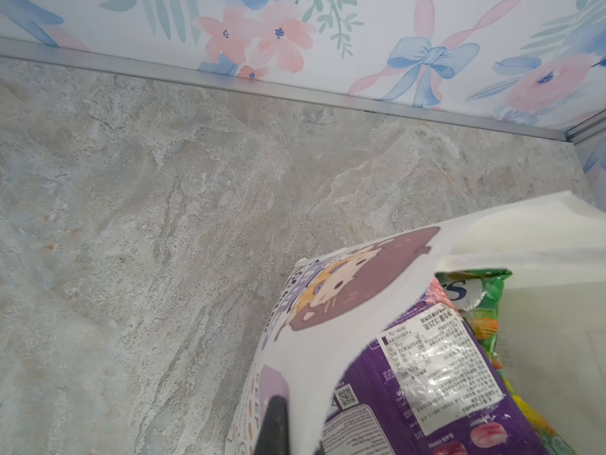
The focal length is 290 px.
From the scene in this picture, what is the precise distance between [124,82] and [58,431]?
344mm

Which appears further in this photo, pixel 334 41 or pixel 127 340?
pixel 334 41

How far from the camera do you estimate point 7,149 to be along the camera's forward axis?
0.945 feet

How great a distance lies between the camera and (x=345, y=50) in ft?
1.409

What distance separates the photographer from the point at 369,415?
0.587 feet

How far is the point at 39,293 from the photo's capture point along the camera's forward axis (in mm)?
261

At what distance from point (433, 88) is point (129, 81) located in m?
0.473

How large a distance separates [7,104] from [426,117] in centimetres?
58.2

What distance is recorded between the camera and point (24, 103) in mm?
307

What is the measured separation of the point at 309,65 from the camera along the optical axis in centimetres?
44.2

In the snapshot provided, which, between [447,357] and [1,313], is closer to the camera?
[447,357]

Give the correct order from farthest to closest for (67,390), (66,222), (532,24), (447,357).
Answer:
1. (532,24)
2. (66,222)
3. (67,390)
4. (447,357)

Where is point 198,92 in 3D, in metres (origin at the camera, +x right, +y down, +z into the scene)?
(-0.137, -0.163, 0.386)

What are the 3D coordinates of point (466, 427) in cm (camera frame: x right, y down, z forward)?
(9.5, 10.9, 17.0)

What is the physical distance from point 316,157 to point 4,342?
37.9 cm

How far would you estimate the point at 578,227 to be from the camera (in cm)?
13.0

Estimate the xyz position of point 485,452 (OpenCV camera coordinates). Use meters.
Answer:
(0.104, 0.120, 0.167)

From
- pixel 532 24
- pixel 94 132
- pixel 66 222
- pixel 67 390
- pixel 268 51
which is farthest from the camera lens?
pixel 532 24

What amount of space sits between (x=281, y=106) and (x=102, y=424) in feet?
1.304

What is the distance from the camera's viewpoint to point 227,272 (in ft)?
1.074

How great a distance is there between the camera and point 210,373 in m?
0.290

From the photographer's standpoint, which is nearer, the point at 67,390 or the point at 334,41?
the point at 67,390

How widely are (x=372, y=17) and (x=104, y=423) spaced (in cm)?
51.2
